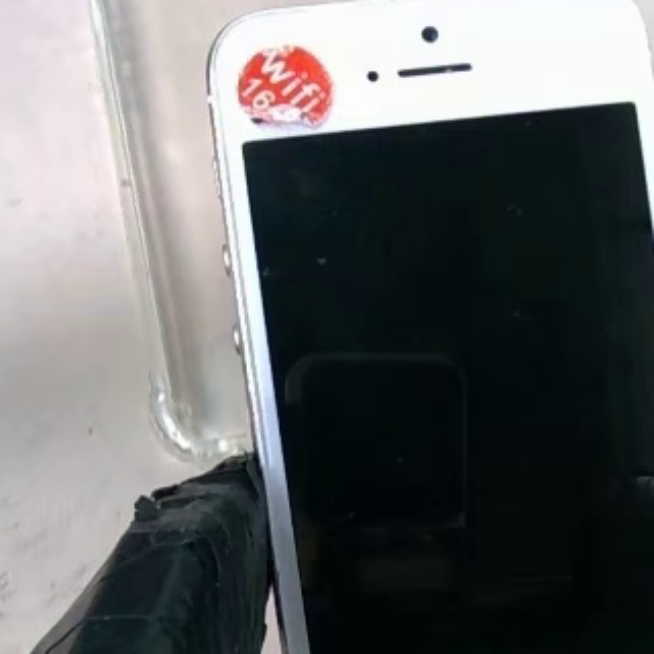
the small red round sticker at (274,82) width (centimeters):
1.2
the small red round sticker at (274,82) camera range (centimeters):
10.1
